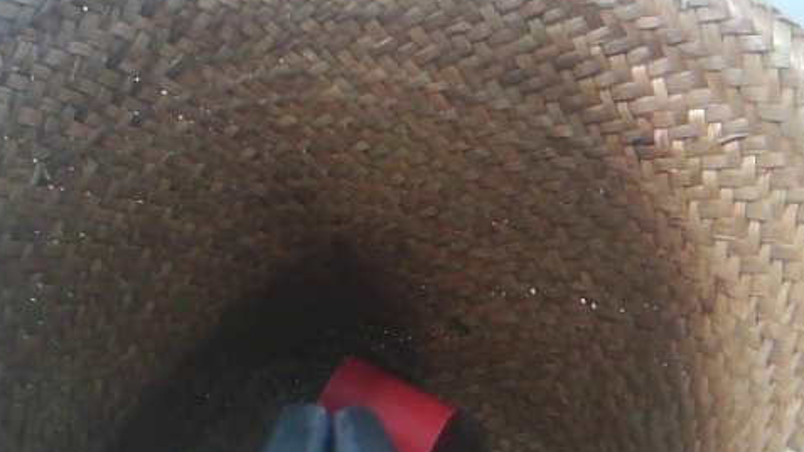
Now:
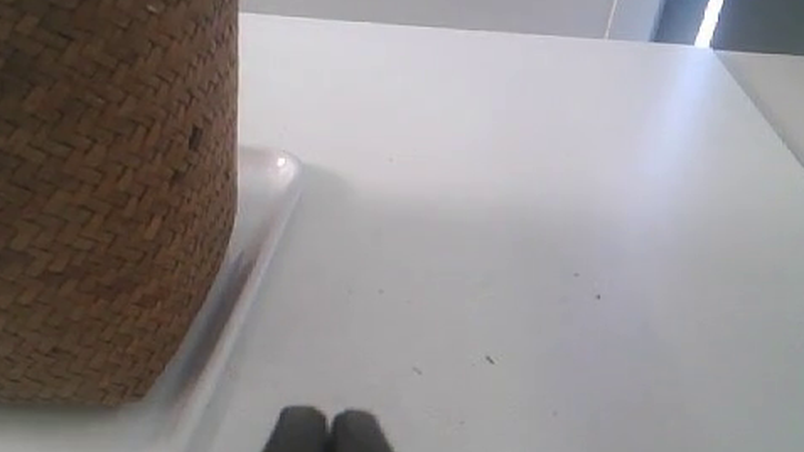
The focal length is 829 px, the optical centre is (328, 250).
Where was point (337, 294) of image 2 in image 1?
out of view
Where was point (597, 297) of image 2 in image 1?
out of view
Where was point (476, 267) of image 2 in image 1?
out of view
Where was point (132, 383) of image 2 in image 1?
out of view
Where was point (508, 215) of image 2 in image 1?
out of view
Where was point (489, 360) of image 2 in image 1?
out of view
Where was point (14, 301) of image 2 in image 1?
out of view
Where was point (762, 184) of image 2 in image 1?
out of view
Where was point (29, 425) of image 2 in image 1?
out of view
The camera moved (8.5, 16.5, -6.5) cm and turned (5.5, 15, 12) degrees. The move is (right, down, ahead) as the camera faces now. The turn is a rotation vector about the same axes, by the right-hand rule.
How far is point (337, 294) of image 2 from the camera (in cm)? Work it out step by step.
Same point in image 1: out of view, so can't triangulate
Estimated depth ≈ 40.2 cm
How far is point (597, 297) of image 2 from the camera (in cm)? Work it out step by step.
Same point in image 1: out of view, so can't triangulate
Estimated depth ≈ 40.7 cm
